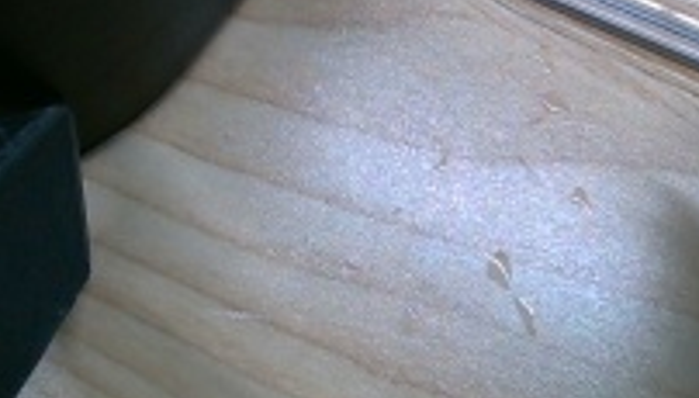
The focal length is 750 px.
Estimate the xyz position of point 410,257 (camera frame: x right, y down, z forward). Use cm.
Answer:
(1.1, 1.0, 13.7)

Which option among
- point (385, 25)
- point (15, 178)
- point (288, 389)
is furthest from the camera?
point (385, 25)

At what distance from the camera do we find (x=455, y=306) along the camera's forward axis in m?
0.135

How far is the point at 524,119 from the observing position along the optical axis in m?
0.147

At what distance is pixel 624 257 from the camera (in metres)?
0.137

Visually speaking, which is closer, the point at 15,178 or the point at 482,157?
the point at 15,178

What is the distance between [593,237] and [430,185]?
0.101ft

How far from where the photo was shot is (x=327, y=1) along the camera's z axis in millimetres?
156

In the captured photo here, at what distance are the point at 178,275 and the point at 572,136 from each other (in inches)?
3.09

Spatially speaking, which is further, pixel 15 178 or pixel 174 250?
pixel 174 250

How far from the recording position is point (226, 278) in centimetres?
13.6

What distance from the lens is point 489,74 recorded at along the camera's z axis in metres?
0.150

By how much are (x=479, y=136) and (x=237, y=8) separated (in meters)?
0.057

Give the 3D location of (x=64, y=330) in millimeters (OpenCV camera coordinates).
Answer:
(-49, 22, 131)

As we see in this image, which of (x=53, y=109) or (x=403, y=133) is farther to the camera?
(x=403, y=133)

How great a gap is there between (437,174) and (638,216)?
0.123 feet

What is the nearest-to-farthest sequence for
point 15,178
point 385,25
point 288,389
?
point 15,178, point 288,389, point 385,25

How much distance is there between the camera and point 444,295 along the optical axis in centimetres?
13.5

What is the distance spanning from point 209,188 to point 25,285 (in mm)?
60

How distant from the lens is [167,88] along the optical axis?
0.149 meters

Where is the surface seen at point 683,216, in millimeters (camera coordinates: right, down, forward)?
(61, 3, 140)

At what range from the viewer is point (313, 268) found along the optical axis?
137 millimetres

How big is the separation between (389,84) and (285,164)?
0.027 metres
